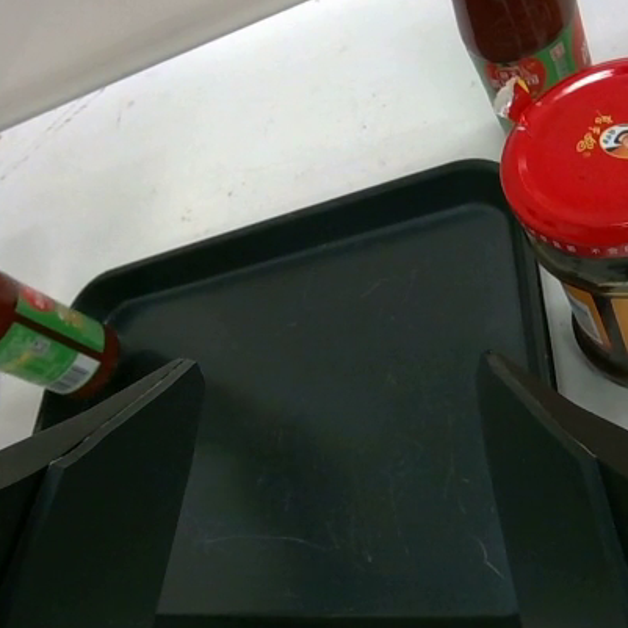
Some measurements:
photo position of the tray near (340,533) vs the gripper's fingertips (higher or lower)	lower
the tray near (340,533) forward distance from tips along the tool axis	2 centimeters
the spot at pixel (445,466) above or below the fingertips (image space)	below
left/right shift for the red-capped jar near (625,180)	right by 8 centimeters
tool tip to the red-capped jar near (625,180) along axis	5 centimeters
